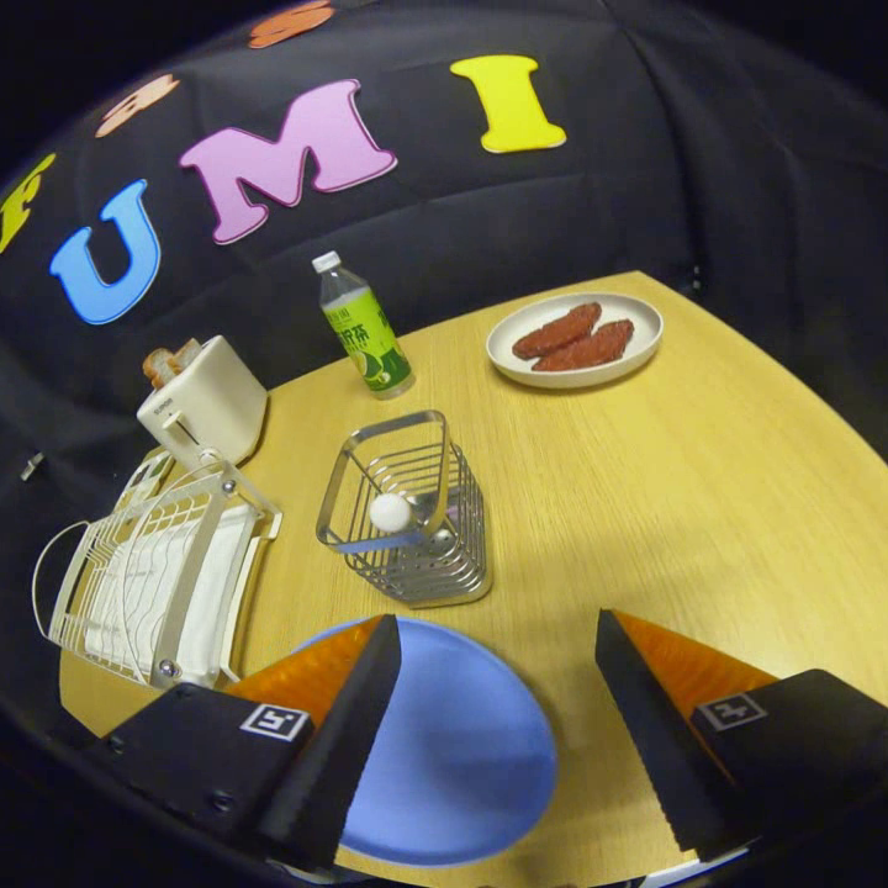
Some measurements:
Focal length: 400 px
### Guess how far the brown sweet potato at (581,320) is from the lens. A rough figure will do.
about 45 centimeters

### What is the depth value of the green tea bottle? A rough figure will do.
about 39 centimeters

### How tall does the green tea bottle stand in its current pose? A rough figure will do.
about 20 centimeters

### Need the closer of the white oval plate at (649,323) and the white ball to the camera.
the white ball

